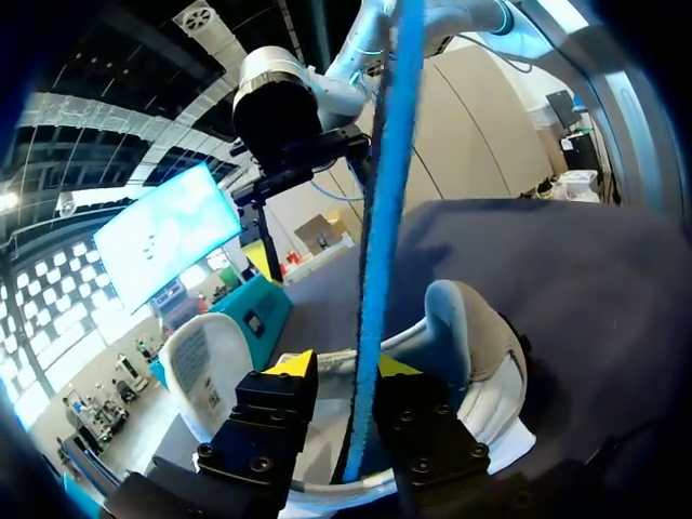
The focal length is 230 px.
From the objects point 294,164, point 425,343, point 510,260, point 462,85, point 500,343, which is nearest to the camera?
point 500,343

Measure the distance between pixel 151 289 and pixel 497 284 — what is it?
165.0cm

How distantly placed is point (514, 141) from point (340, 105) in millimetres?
2627

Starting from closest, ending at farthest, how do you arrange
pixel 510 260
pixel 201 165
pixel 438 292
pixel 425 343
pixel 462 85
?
pixel 438 292, pixel 425 343, pixel 510 260, pixel 201 165, pixel 462 85

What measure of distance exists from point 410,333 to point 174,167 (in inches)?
289.89

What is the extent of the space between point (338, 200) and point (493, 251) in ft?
6.40

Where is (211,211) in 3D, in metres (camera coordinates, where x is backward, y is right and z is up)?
(-1.369, -0.920, 0.371)

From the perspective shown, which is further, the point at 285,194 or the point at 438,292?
the point at 285,194

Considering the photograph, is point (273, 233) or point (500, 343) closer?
point (500, 343)

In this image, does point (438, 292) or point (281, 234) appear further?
point (281, 234)

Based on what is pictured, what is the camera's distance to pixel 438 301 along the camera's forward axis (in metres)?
0.10

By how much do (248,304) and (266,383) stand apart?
0.43 m

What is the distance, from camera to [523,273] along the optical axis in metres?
0.22

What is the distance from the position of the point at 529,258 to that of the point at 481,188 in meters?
2.24

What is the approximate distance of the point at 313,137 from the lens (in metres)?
0.18

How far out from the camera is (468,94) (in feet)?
5.28

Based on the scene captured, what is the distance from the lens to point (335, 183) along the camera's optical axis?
2091 mm

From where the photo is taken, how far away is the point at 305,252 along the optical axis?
2323mm

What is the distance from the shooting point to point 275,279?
16.9 cm

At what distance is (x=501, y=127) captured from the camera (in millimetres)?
1691

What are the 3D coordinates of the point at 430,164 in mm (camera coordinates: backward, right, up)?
(-1934, 833, 958)

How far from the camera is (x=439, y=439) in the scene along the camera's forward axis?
0.159ft

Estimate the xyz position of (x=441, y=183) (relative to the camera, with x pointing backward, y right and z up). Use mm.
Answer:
(-1986, 952, 795)
